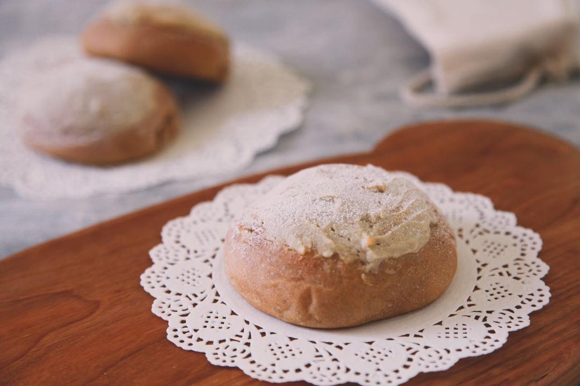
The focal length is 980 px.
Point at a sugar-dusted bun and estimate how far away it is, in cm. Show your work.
Position in the image: (340, 248)
Opposite edges: (224, 255), (454, 241)
Size in the image = √((454 - 224)² + (255 - 241)²) = 230 px
Actual size ≈ 9.5 cm
Distance from the camera = focal length · actual size / size in the image = 980 · 9.5 / 230 = 40.5 cm
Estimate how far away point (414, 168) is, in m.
0.531
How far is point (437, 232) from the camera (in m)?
0.419
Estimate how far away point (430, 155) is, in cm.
54.5
